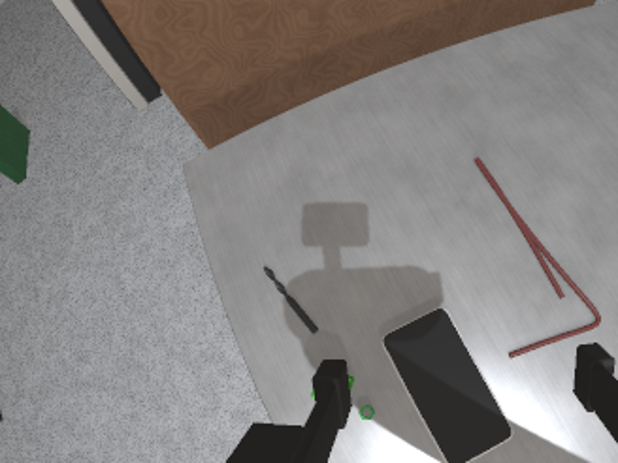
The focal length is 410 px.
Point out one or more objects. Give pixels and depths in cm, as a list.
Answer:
- phone [447,386]: 32.8 cm

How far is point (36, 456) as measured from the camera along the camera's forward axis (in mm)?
1302

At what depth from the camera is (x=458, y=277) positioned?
36.7 cm

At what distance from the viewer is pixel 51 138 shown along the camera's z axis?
6.121ft

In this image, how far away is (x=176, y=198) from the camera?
1.503 m

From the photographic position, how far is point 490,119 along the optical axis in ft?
1.370

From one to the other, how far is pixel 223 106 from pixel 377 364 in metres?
0.475

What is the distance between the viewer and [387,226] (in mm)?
402

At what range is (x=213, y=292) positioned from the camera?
1.333 meters

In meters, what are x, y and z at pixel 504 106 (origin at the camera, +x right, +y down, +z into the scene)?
(0.220, -0.148, 0.420)

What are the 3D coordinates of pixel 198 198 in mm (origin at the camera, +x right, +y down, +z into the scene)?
(-130, -37, 469)

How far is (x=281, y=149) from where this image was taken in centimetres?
46.5
